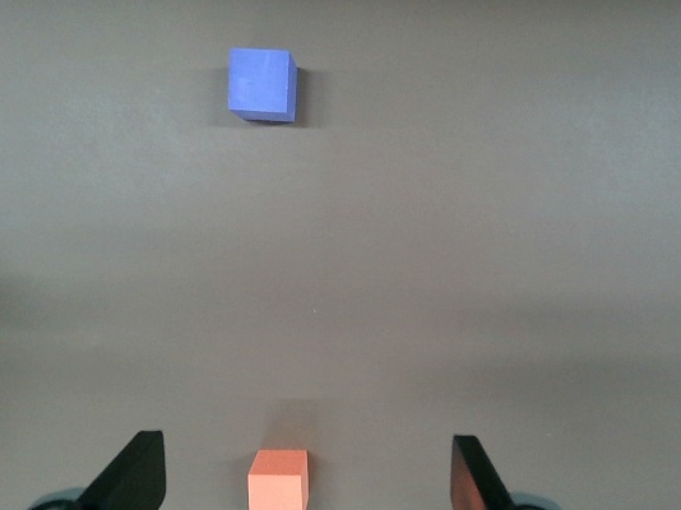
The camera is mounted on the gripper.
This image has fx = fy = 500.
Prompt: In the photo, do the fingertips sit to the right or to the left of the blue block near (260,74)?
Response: right

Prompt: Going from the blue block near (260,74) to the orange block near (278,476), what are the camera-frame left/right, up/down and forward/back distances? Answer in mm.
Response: 10 right; 422 down; 59 forward

